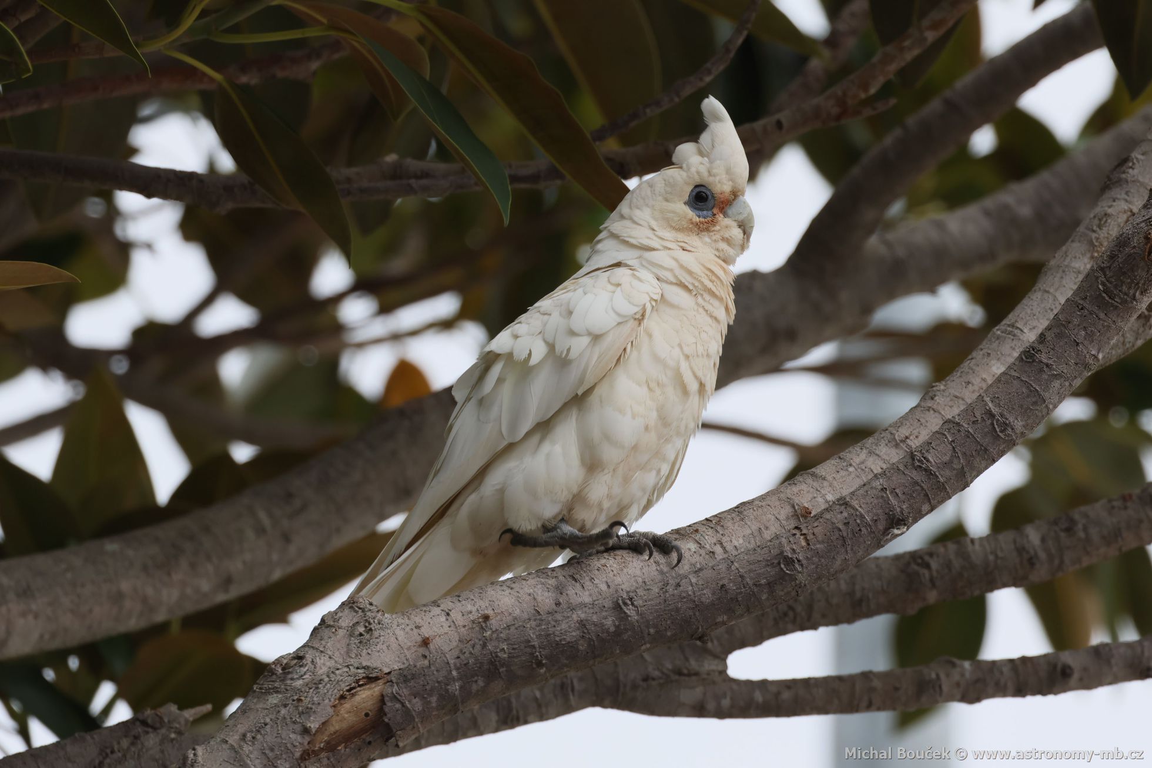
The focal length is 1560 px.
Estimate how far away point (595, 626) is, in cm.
77.4
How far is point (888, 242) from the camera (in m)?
1.246
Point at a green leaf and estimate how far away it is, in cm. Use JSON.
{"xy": [277, 157], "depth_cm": 91.1}
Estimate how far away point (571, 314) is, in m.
0.874
